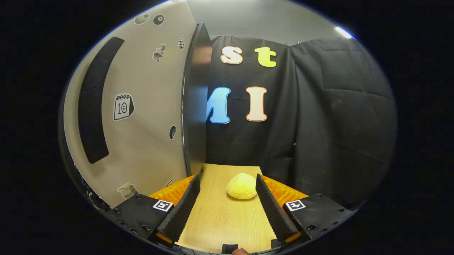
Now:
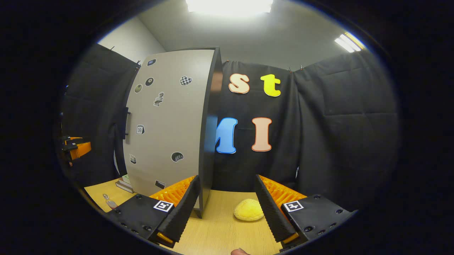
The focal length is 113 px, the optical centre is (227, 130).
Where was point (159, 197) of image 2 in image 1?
on the gripper
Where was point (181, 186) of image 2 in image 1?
on the gripper
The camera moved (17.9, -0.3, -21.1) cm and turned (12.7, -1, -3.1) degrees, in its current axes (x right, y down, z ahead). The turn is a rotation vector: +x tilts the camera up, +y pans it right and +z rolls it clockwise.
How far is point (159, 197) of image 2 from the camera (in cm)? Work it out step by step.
Same point in image 1: it moves with the camera, so can't triangulate
Depth ≈ 7.6 cm
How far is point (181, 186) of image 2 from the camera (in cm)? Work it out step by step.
Same point in image 1: it moves with the camera, so can't triangulate
Depth ≈ 11.1 cm
